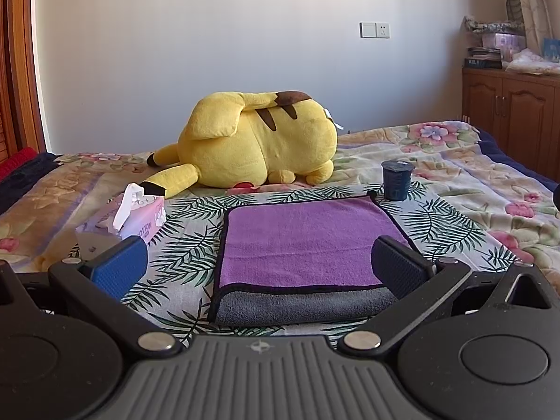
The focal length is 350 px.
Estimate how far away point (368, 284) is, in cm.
40.0
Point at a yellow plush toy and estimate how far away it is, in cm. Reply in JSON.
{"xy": [236, 136], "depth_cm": 78.9}
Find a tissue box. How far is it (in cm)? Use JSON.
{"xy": [95, 236], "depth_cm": 45.6}
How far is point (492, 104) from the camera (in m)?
1.566
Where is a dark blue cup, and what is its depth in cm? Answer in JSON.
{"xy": [397, 173], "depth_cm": 62.8}
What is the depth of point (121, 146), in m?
1.859
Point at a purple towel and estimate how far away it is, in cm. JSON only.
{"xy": [285, 259], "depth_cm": 47.2}
